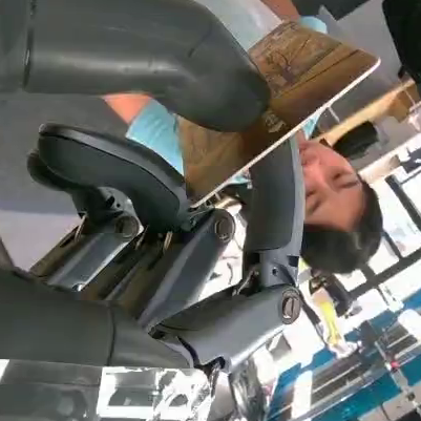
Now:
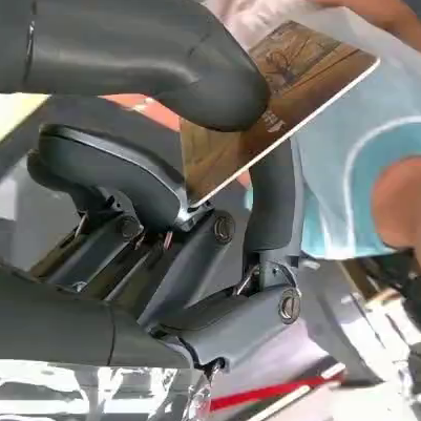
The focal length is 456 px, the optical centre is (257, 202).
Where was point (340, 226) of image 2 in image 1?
hidden
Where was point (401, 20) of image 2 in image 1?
out of view
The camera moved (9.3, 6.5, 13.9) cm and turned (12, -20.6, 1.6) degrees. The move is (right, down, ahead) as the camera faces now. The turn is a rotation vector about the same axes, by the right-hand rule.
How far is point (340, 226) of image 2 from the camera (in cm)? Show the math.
Same point in image 1: hidden, so can't triangulate
Depth by eye ≈ 69.6 cm
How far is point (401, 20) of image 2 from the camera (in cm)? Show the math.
Same point in image 1: out of view, so can't triangulate
Depth by eye ≈ 81.7 cm
